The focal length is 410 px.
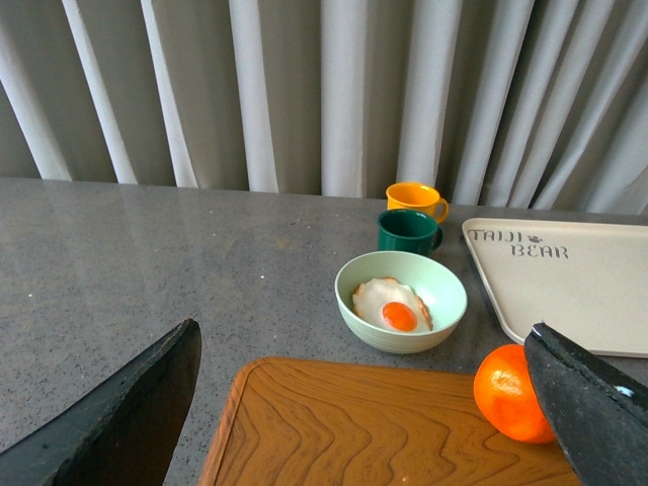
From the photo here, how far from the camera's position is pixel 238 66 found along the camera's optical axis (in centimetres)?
59.0

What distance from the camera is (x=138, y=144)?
0.697 m

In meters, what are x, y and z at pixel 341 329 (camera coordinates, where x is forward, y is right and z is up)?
(0.423, 0.019, -0.084)

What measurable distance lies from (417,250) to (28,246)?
53.0 cm

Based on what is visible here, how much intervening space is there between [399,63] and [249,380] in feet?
1.593

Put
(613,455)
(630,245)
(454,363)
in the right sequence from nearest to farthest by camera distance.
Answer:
(613,455)
(454,363)
(630,245)

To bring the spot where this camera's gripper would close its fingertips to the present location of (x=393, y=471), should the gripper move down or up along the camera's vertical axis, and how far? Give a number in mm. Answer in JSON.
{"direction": "down", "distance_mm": 138}

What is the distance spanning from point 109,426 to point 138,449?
0.038 ft

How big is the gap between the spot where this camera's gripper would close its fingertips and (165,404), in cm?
4.7

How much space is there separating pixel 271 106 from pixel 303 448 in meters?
0.482

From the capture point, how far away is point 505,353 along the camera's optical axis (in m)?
0.307

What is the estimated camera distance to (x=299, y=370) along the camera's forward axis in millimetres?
363

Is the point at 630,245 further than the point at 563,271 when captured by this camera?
Yes

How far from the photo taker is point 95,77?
60.9 centimetres

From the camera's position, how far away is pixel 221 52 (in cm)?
61.2

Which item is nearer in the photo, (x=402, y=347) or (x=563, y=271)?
(x=402, y=347)

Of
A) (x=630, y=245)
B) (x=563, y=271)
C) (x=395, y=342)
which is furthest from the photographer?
(x=630, y=245)

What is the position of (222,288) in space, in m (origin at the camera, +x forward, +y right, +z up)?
(0.482, -0.120, -0.047)

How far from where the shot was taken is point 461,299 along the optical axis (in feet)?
1.262

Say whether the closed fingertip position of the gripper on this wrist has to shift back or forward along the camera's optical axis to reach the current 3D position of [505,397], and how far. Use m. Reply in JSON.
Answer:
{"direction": "forward", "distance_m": 0.185}

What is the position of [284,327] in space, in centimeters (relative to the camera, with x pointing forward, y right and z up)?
(42.5, -4.1, -8.2)

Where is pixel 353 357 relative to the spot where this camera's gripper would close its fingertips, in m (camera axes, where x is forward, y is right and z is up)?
(0.290, 0.021, -0.084)

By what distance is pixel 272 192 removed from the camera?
71.3 cm

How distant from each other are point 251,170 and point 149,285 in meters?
0.289

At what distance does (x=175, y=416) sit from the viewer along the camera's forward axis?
0.086 meters

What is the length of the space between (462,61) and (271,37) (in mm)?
272
